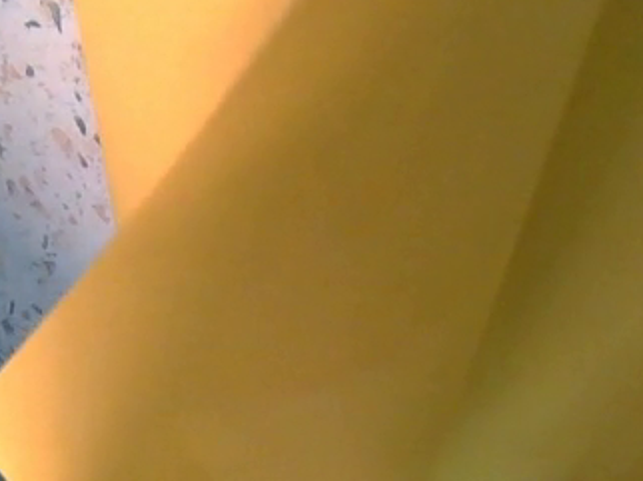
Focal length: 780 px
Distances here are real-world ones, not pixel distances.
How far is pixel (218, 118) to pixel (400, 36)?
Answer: 2.1 centimeters.
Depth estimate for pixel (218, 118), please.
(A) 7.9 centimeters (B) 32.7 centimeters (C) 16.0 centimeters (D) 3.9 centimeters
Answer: A
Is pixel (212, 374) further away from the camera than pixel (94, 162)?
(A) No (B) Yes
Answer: A
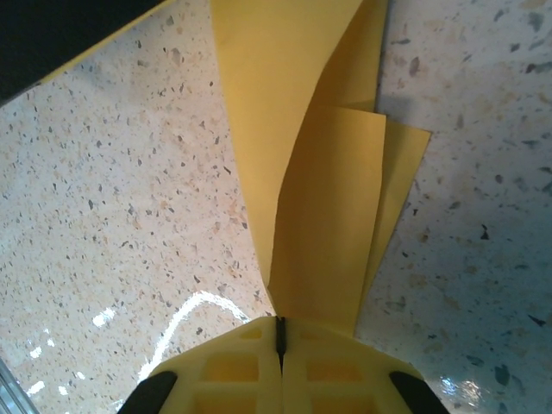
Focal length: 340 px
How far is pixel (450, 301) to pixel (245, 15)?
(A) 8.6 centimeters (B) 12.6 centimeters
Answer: A
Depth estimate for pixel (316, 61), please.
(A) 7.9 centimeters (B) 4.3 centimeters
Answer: A
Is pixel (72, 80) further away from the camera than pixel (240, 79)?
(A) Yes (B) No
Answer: A
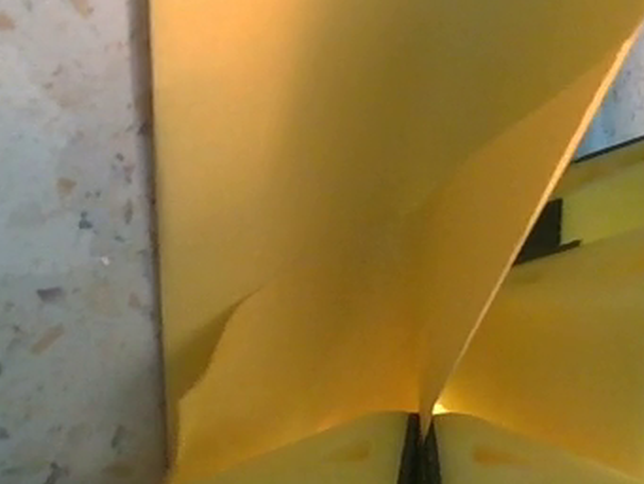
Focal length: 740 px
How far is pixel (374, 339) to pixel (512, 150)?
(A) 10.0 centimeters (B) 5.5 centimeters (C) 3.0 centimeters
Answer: C
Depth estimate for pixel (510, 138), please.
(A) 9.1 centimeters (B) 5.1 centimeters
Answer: A
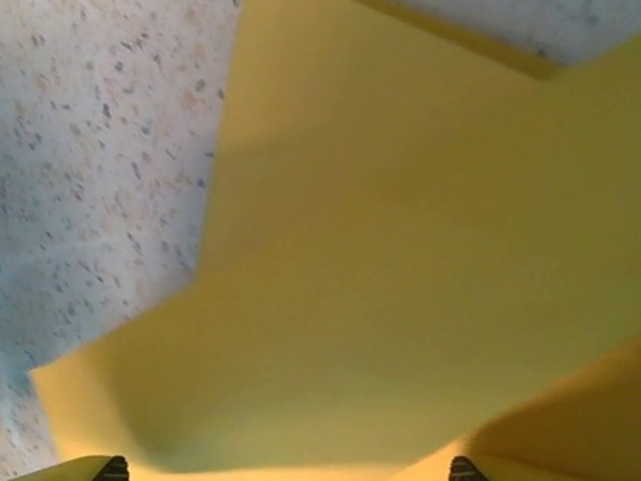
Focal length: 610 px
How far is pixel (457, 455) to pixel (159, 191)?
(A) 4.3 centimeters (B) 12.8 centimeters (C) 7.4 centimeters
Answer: C
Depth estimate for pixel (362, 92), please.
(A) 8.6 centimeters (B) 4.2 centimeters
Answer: A
